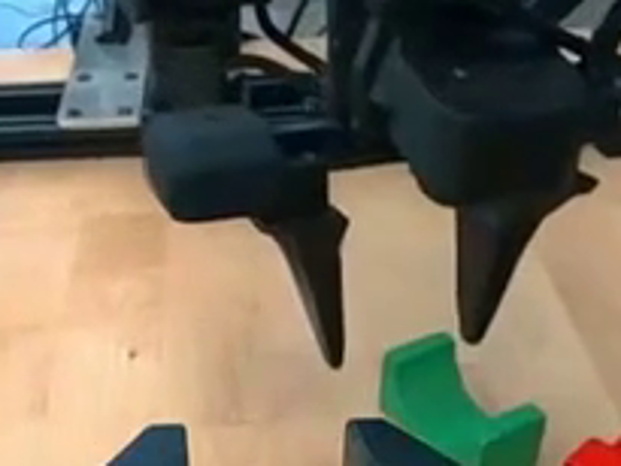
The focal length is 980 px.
The camera is separated from pixel column 410, row 201 by 0.554 meters.
In the depth comparison of pixel column 537, row 62 and pixel column 122, row 403, the closer one is pixel column 537, row 62.
Seen from the camera, pixel column 480, row 255 lies at a depth of 0.384 meters.
